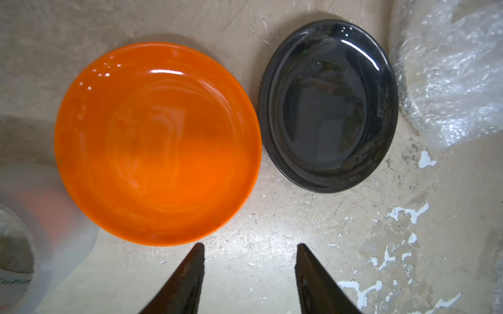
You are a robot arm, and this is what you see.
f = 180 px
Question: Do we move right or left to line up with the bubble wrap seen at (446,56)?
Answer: Right.

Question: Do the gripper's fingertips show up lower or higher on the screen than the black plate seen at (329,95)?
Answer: Lower.

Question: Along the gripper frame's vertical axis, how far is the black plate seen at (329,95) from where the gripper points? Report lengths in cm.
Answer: Up by 5.8 centimeters.

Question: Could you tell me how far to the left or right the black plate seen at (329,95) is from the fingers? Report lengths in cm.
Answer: Right by 8.0 centimeters.

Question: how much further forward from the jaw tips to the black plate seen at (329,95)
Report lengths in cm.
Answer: Roughly 12.3 centimeters.

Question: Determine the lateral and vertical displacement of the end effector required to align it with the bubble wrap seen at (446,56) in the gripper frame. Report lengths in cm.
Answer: Right by 18.5 centimeters and up by 9.1 centimeters.

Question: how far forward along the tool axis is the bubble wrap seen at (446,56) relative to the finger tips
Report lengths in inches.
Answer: Roughly 4.9 inches.

